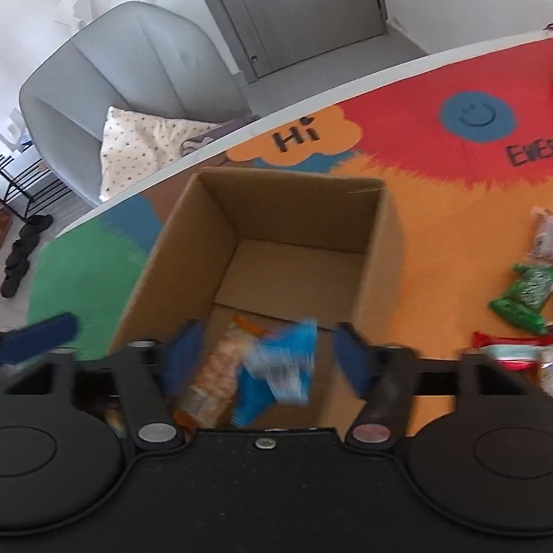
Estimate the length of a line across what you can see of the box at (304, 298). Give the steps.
Actual size ≈ 17.3 cm
Edges: (155, 244), (387, 328)
Apparent size = √((387 - 155)² + (328 - 244)²) = 247 px
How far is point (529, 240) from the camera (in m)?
0.26
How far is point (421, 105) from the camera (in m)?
0.39
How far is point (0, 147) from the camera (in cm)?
150.1
